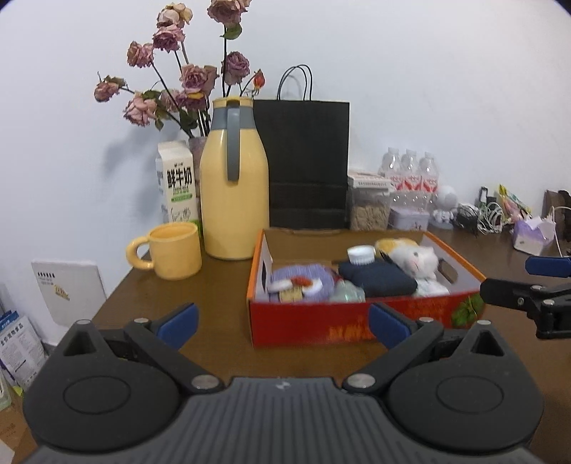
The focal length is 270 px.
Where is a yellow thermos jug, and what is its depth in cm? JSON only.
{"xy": [234, 186], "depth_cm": 46.7}
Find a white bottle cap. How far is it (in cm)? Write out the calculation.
Position in the image: (361, 255)
Edges: (347, 256), (375, 253)
Span in pixels = sqrt((375 - 347)**2 + (256 - 253)**2) = 28 px
Physical span ~ 4.0 cm
Distance = focal length * physical span / span in pixels = 270 * 4.0 / 28 = 38.6 cm
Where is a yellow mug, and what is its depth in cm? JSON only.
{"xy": [171, 250], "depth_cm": 42.3}
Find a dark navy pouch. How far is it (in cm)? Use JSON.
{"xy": [378, 280], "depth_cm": 31.1}
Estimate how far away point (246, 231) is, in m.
0.504
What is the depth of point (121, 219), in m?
0.740
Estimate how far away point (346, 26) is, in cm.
56.4
